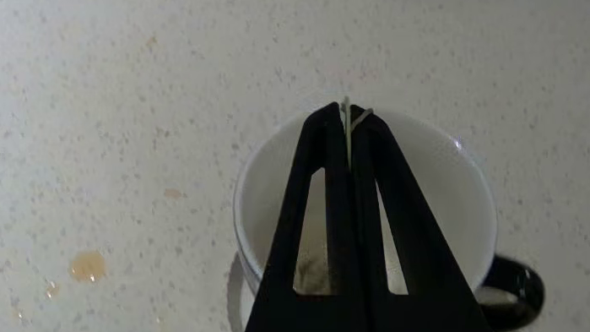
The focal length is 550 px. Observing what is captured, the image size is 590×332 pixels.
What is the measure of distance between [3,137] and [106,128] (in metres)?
0.06

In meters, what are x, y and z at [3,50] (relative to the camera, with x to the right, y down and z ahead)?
(-0.187, -0.074, 0.353)

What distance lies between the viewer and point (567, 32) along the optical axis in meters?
0.38

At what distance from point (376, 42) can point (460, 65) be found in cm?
5.7

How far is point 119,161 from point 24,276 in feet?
0.25

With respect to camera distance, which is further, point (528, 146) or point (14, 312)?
point (528, 146)

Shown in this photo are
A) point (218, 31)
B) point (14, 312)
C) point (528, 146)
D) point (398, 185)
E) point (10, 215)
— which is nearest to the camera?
point (398, 185)

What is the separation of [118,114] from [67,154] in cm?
3.7

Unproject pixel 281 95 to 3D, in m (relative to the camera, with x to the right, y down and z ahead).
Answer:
(-0.007, -0.044, 0.340)

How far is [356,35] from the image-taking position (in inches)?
14.50

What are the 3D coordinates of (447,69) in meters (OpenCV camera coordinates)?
(0.100, -0.062, 0.355)

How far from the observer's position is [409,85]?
1.136ft

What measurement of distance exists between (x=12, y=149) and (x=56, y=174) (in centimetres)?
3.3

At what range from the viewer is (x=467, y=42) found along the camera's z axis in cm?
36.9

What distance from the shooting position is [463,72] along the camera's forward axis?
0.35 m

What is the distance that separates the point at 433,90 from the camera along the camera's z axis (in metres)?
0.34

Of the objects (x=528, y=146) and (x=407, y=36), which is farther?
(x=407, y=36)

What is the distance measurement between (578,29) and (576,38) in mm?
10

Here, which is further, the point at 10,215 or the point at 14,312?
the point at 10,215

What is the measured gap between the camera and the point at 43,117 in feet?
1.07

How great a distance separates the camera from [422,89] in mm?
346

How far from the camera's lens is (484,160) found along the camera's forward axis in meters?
0.32

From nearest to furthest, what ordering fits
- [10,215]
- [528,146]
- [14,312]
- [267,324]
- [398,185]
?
1. [267,324]
2. [398,185]
3. [14,312]
4. [10,215]
5. [528,146]
